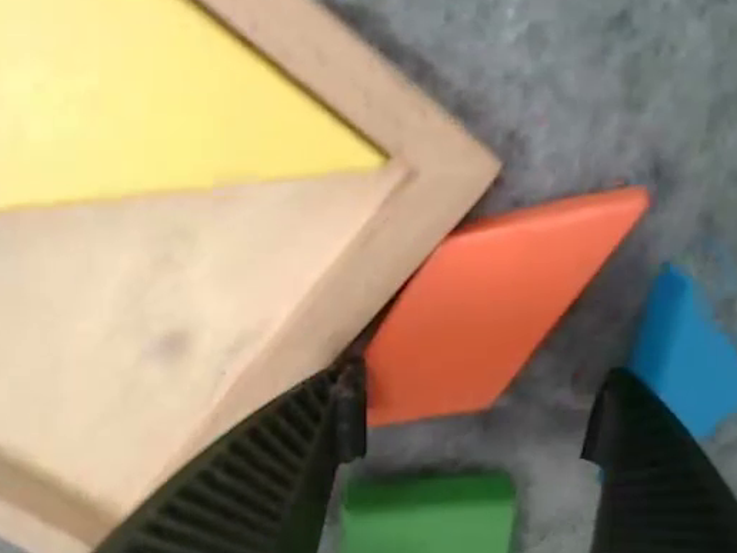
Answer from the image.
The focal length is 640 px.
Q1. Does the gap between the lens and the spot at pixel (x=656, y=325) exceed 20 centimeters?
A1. No

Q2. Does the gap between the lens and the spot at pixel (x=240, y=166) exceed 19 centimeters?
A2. No

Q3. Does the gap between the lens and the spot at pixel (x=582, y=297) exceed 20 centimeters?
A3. No

